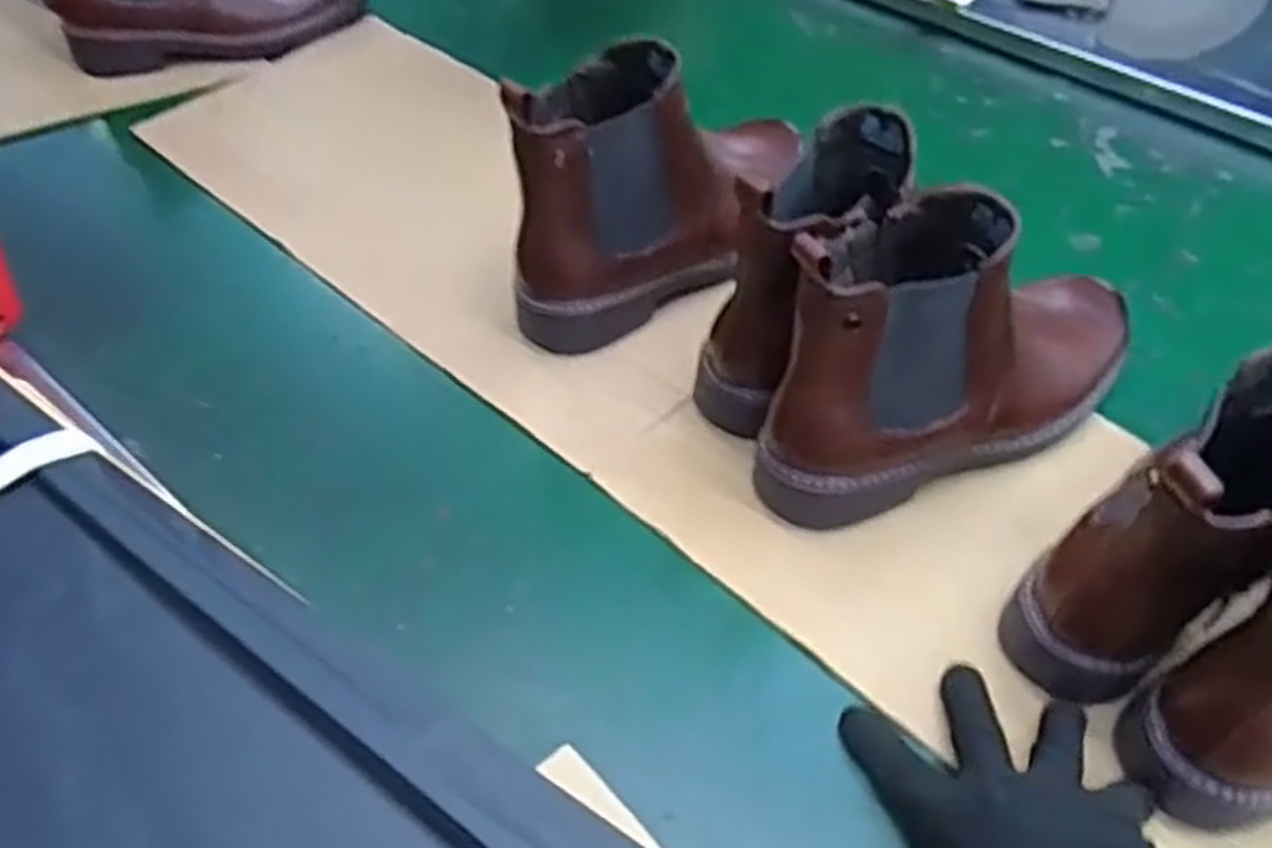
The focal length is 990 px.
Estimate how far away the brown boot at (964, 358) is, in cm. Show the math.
Opposite edges: (789, 355), (1125, 355)
True span ≈ 18.0 cm
Span in the image = 1125 − 789 = 336 px
Distance = focal length × true span ÷ span in the image = 990 × 18.0 ÷ 336 = 53.0 cm
